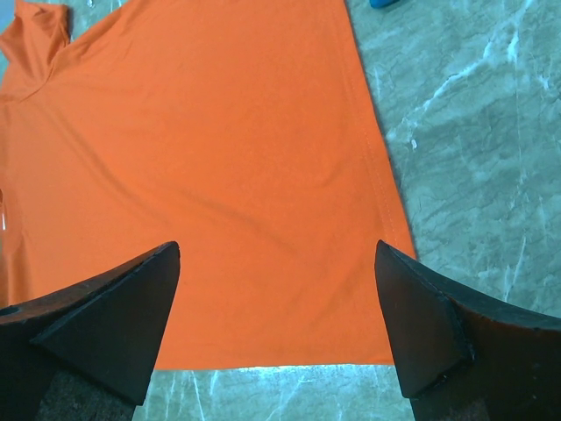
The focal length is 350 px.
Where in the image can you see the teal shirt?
(382,3)

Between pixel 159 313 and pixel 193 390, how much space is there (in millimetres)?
265

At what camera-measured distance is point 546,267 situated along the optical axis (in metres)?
0.22

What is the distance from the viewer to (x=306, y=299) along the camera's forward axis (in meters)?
0.30

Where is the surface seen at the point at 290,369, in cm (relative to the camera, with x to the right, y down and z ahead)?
(0.2, 14.0, 29.9)

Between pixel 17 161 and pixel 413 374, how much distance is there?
626mm

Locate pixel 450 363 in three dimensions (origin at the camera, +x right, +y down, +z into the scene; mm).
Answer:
(37, 36, 79)

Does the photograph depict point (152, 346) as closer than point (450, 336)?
No

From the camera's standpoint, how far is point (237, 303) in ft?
1.08

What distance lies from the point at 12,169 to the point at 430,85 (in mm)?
597

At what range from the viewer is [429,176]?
260 millimetres

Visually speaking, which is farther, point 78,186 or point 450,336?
point 78,186

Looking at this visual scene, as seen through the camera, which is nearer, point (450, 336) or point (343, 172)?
point (450, 336)

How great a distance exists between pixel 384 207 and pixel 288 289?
0.11 m

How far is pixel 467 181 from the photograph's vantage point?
24.9 centimetres

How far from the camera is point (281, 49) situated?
1.069 feet

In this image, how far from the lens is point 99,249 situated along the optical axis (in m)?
0.42

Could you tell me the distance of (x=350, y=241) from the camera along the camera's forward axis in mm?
284
